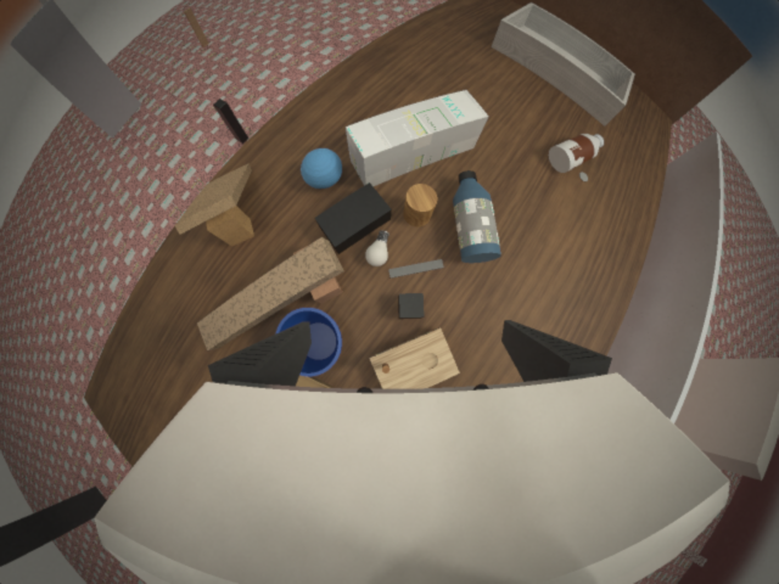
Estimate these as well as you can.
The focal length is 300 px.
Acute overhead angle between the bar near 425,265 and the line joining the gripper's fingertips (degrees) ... 12°
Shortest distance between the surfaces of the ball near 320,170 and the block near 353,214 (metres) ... 0.038 m
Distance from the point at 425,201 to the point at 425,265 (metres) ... 0.100 m
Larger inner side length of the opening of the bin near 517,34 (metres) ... 0.327 m
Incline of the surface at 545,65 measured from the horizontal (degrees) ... 90°
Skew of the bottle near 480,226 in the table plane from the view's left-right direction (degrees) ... 85°
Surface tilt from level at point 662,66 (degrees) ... 90°
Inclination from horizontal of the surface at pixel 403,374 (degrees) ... 0°
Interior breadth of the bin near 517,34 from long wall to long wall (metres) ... 0.201 m
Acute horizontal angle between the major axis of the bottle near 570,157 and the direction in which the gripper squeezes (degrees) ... 31°
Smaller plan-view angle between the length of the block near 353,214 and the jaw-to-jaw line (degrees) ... 36°
